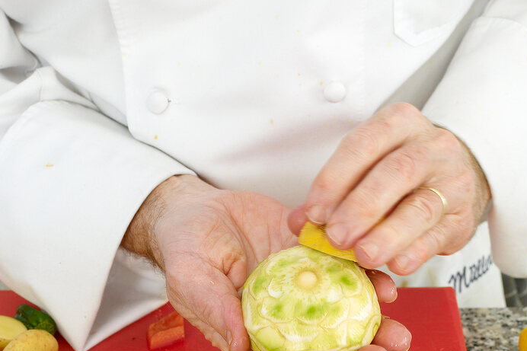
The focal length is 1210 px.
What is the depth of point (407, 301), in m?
0.89
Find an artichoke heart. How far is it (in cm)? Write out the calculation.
Pixel: (309, 311)
Edge pixels: (242, 307), (379, 312)
Span in pixels = sqrt((379 - 242)^2 + (312 - 307)^2) = 137 px
Physical span: about 8.0 cm
Distance from the camera = focal length * physical span / span in pixels = 1210 * 8.0 / 137 = 70.7 cm
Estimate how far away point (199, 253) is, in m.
0.76
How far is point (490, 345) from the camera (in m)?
0.87
